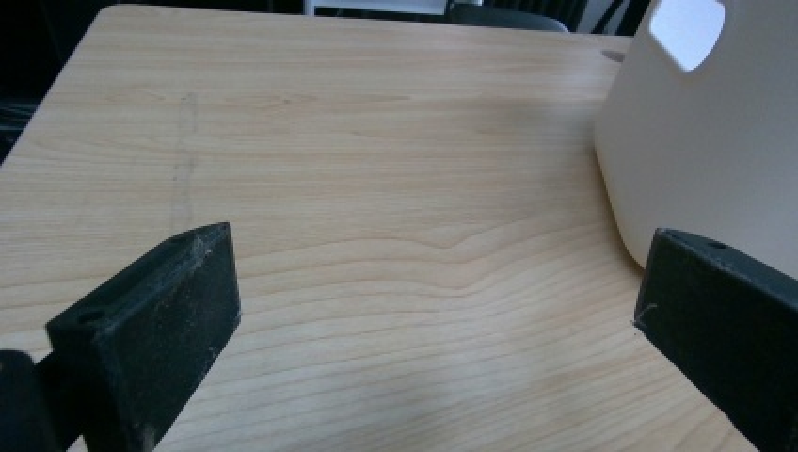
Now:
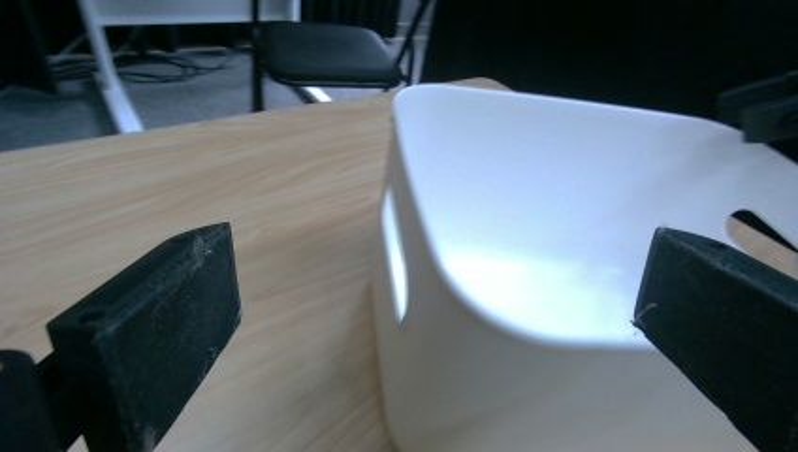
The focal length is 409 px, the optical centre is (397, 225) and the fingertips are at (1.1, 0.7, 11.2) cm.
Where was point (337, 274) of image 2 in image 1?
[552, 135]
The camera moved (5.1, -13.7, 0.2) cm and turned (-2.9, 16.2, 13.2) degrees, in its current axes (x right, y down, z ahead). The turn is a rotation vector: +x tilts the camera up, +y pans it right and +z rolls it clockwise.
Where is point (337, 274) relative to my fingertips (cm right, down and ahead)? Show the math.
In image 1: (552, 135)
Lens distortion: small
With the camera's turn undone = (552, 135) rotated by (2.9, -16.2, -13.2) degrees = (406, 100)
Disparity in y = 100 - 274 = -174 px
Pixels from centre = 100 - 225 = -125 px
Depth = (focal length · move down - pixels from centre · move ahead) / disparity = (409 · (-13.7) - (-125) · 0.2) / (-174) = (-5603.3 - (-25)) / (-174) = -5578.3 / (-174) = 32.1 cm
Right of the camera = (x - centre x) · depth / focal length = (337 - 397) · 32.1 / 409 = -4.7 cm
Down from the camera = (y - centre y) · depth / focal length = (274 - 225) · 32.1 / 409 = 3.8 cm
From the fingertips = (right, down, depth) - fingertips = (-4.7, 3.8, 32.1) - (1.1, 0.7, 11.2) = (-5.8, 3.1, 20.9) cm
Would closing now pinch that exact spot? no
